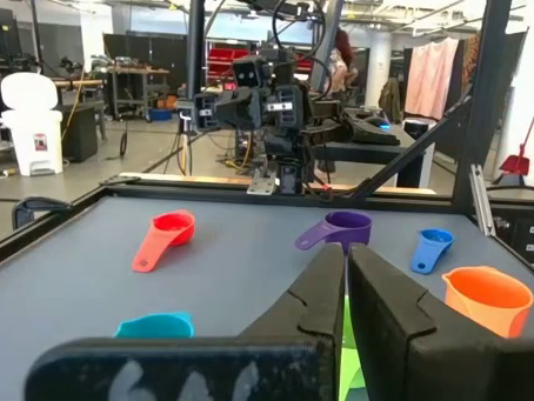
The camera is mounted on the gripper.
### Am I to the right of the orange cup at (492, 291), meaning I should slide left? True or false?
false

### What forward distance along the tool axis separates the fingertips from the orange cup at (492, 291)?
0.243 meters

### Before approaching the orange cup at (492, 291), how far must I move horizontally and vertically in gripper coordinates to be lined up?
0.179 meters to the right; 0.178 meters down

